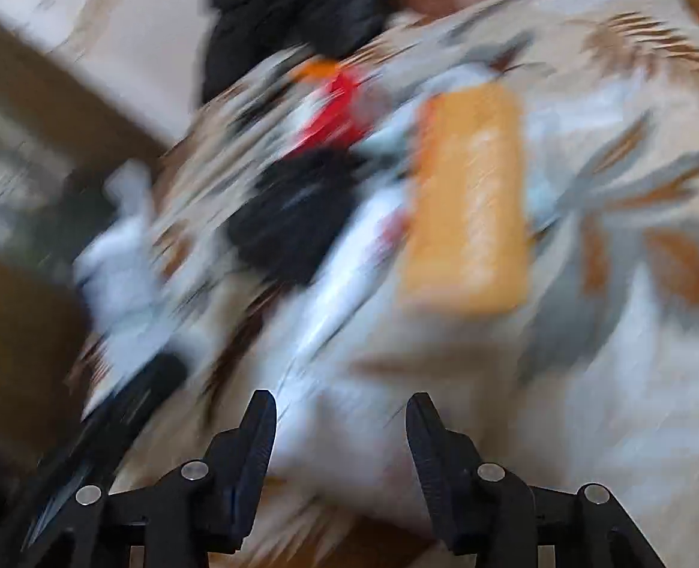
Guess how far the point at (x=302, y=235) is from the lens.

204 millimetres.

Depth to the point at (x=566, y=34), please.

218 millimetres.

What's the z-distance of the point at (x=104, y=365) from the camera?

405 millimetres.

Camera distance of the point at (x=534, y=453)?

111 millimetres.

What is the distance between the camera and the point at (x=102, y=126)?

866 millimetres.

